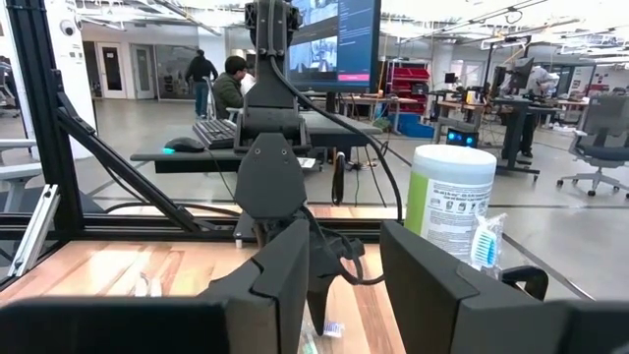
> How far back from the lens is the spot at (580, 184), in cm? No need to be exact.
The spot at (580, 184) sits about 379 centimeters away.
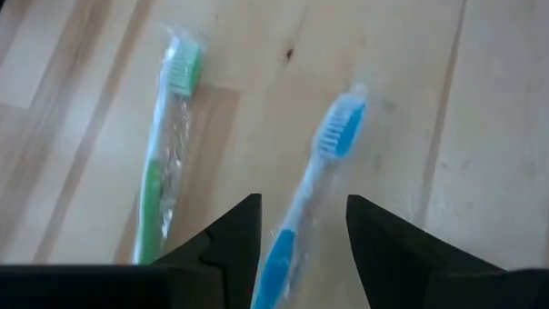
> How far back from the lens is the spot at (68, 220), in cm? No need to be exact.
The spot at (68, 220) sits about 15 centimeters away.
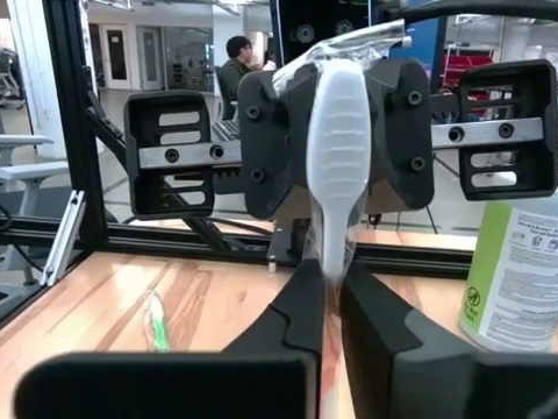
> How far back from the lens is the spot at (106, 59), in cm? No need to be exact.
The spot at (106, 59) sits about 480 centimeters away.
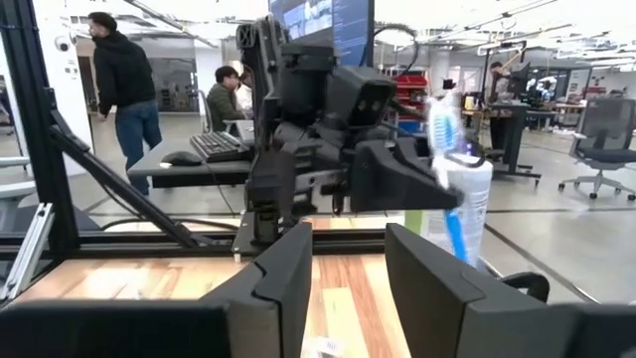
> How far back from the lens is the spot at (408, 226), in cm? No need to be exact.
The spot at (408, 226) sits about 46 centimeters away.
